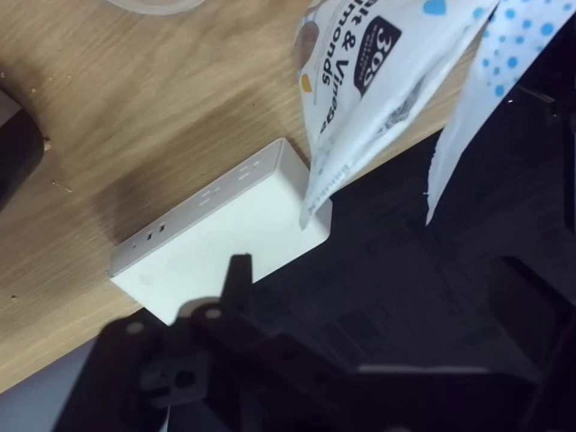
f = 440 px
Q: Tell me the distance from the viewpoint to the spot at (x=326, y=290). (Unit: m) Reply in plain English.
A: Relative to the camera, the spot at (x=326, y=290) sits at a depth of 1.53m.
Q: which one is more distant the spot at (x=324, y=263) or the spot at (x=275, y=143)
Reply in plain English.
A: Between the spot at (x=324, y=263) and the spot at (x=275, y=143), the more distant from the lens is the spot at (x=324, y=263).
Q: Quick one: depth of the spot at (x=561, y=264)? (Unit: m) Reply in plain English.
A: The camera sees the spot at (x=561, y=264) at a depth of 1.58m.
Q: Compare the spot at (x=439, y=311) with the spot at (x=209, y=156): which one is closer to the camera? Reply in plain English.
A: Checking the spot at (x=439, y=311) against the spot at (x=209, y=156), the one with less depth is the spot at (x=209, y=156).
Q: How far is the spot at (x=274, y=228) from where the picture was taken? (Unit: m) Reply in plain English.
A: The spot at (x=274, y=228) appears at a camera distance of 0.34m.
